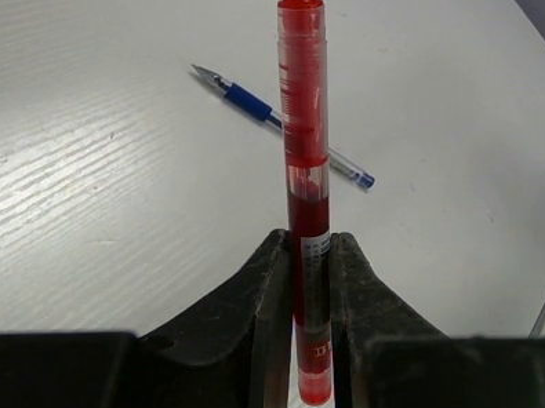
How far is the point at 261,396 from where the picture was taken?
3.3 inches.
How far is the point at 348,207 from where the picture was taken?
13.6 inches.
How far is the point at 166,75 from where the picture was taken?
12.4 inches.
